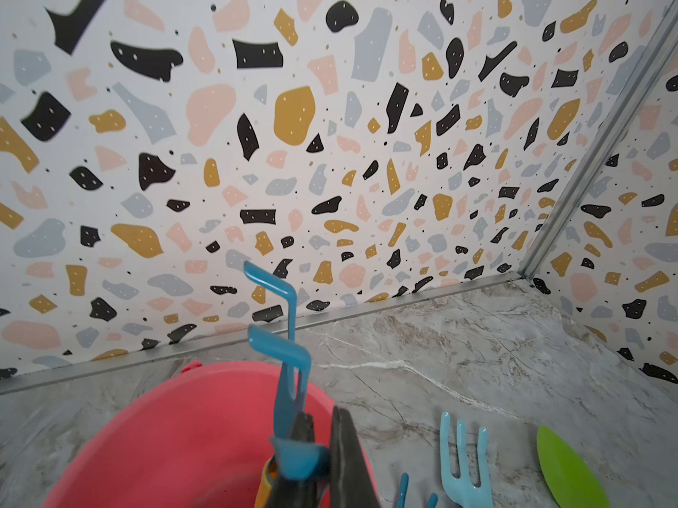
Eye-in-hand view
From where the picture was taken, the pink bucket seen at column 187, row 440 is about 0.239 m away.
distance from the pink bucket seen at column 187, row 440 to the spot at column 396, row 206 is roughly 0.417 m
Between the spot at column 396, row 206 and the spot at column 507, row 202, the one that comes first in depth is the spot at column 396, row 206.
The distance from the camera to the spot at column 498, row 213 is 0.612 m.
